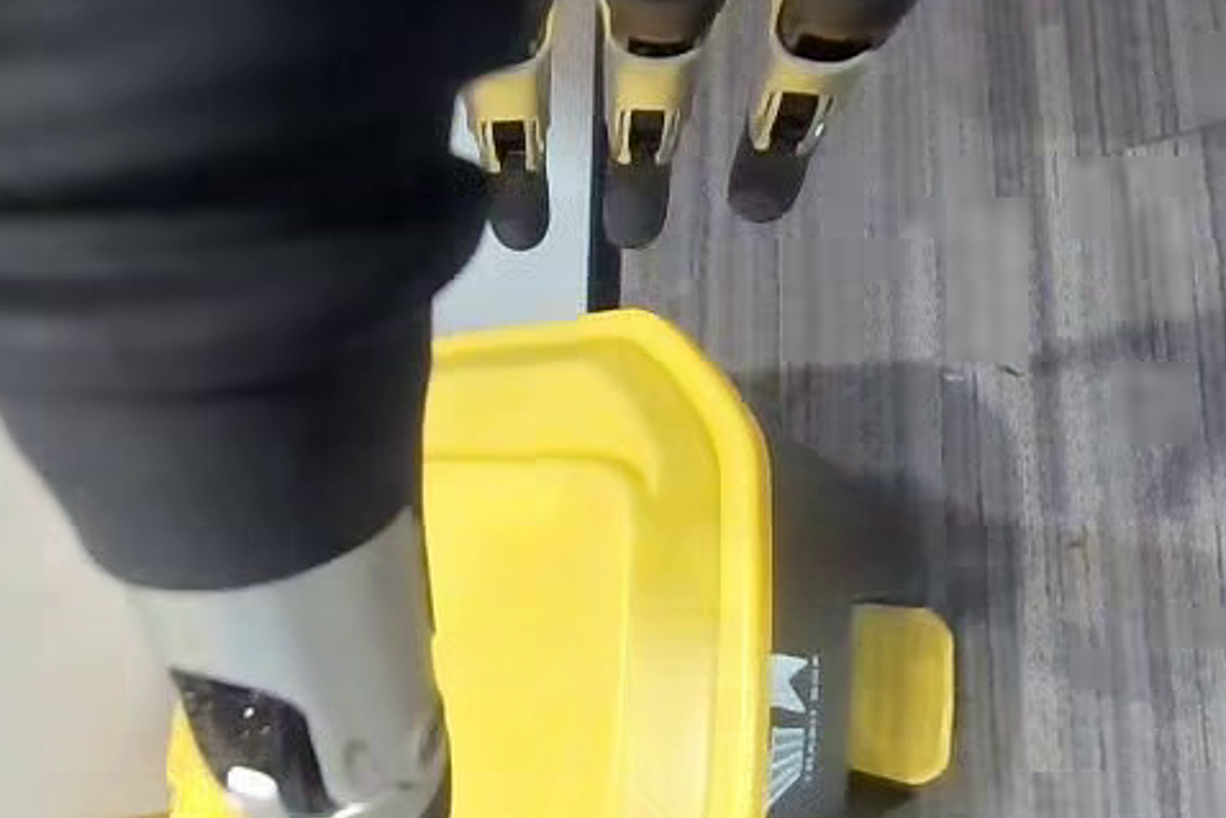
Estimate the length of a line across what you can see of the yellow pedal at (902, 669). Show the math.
Actual span ≈ 12.2 cm
Endpoints: (902, 606), (902, 783)
Span in the image = 783 − 606 = 177 px
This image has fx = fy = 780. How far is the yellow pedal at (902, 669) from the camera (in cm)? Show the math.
Depth = focal length × actual span / span in the image = 780 × 12.2 / 177 = 53.8 cm
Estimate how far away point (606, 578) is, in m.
0.273
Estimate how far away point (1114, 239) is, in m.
0.564
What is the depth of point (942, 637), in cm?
54.9
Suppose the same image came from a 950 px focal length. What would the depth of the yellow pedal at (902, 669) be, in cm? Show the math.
Depth = focal length × actual span / span in the image = 950 × 12.2 / 177 = 65.5 cm
